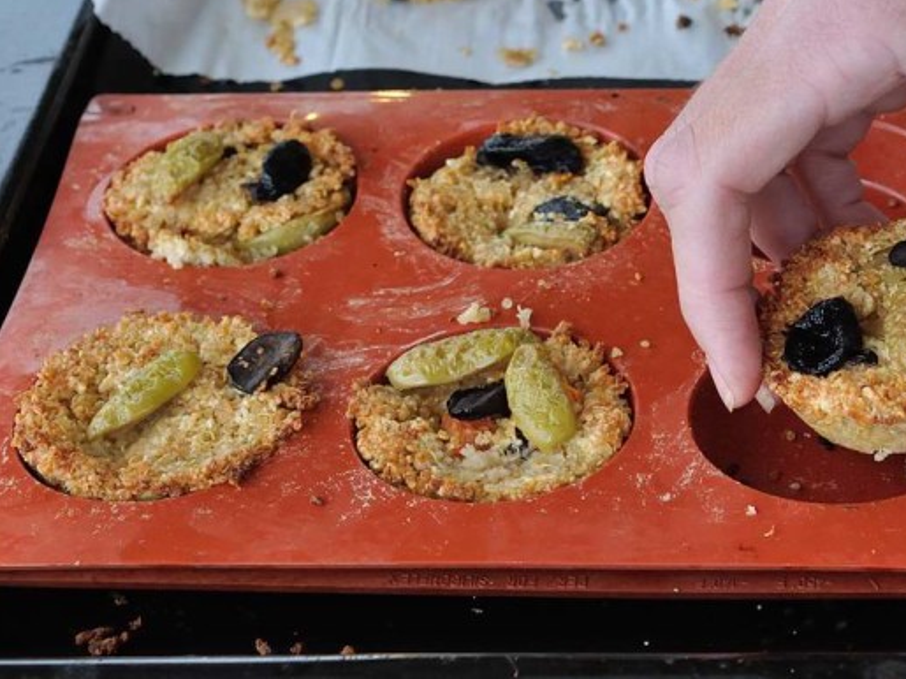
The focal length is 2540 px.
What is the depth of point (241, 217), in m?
0.546
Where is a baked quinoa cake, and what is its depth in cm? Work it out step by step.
Location: (159, 407)
Edge pixels: (11, 440), (299, 379)
Apparent size = sqrt((299 - 11)^2 + (440 - 379)^2) = 294 px
Physical size ≈ 5.9 cm
Depth = focal length * physical size / apparent size = 2540 * 5.9 / 294 = 51.0 cm
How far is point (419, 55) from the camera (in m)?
0.633
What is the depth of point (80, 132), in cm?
56.9
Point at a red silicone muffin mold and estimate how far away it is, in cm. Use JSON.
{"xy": [699, 479], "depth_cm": 48.4}
